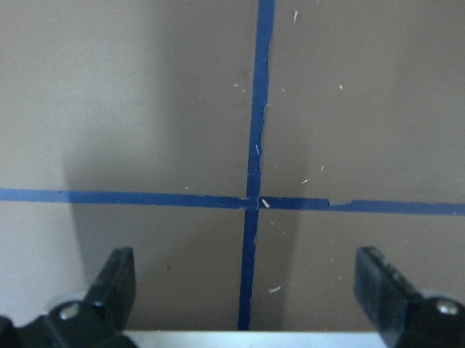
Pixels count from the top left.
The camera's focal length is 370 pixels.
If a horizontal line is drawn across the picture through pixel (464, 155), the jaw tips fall below it.
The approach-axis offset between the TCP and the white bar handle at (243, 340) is 6.7 cm.
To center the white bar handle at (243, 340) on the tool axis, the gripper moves 0.4 cm to the right and 9.7 cm down.
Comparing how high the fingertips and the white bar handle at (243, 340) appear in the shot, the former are higher.
